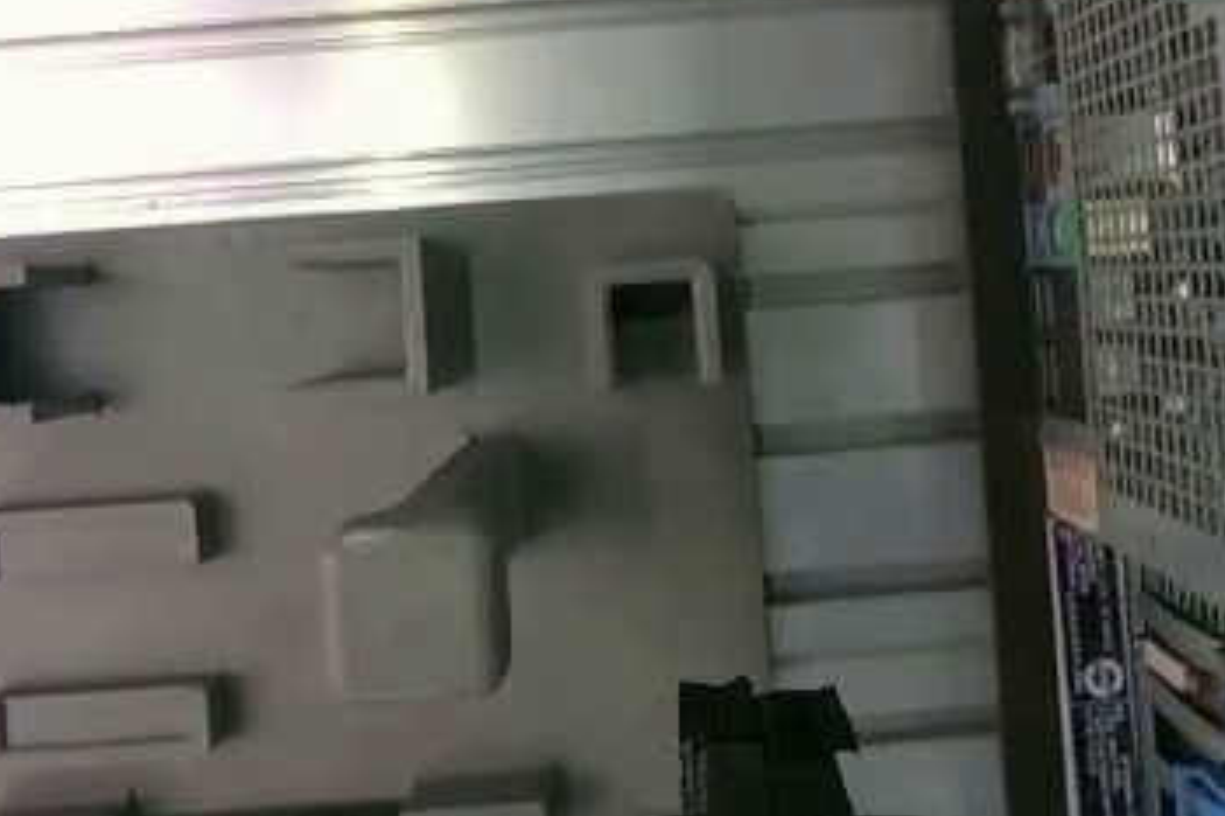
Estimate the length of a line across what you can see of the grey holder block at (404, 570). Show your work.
Real span: about 2.9 cm
Endpoints: (327, 570), (505, 570)
Span in pixels = 505 - 327 = 178 px
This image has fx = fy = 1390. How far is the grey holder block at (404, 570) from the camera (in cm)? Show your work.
Distance from the camera = focal length * real span / span in pixels = 1390 * 2.9 / 178 = 22.6 cm
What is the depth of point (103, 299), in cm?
36.1
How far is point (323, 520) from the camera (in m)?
0.36
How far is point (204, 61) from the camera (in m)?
0.37
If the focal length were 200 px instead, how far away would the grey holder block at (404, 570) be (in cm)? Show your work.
Distance from the camera = focal length * real span / span in pixels = 200 * 2.9 / 178 = 3.3 cm
